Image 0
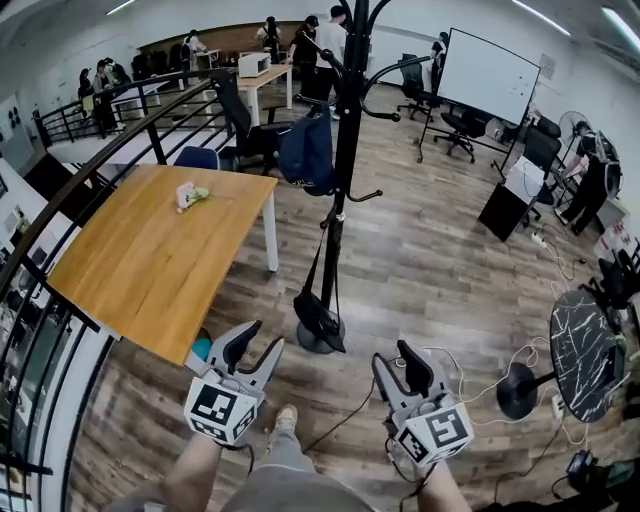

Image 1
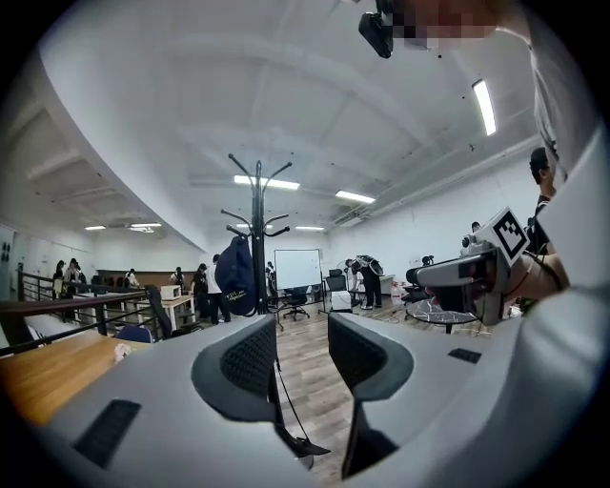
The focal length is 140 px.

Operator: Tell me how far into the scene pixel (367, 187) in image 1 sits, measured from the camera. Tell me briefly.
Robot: It's 4.17m away.
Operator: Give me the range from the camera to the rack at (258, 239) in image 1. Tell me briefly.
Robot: Looks like 0.57m.
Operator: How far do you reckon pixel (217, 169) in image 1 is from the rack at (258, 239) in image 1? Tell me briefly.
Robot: Approximately 3.28m.
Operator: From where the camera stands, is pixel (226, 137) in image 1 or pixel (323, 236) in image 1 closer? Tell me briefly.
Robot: Closer: pixel (226, 137) in image 1
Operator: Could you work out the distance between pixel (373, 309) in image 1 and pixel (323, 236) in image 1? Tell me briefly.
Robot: Roughly 4.33m.
